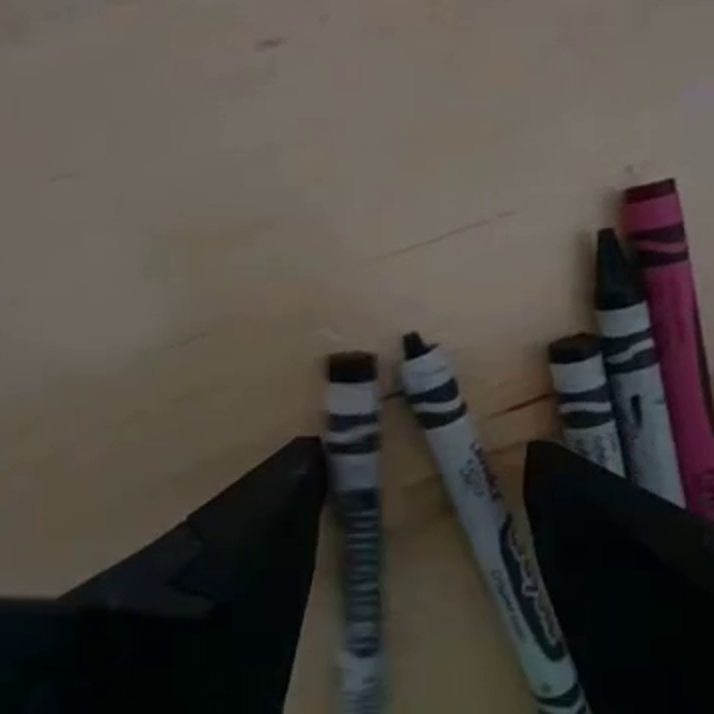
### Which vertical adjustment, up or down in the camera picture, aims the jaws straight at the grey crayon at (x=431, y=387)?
Shift up, then it points at the grey crayon at (x=431, y=387).

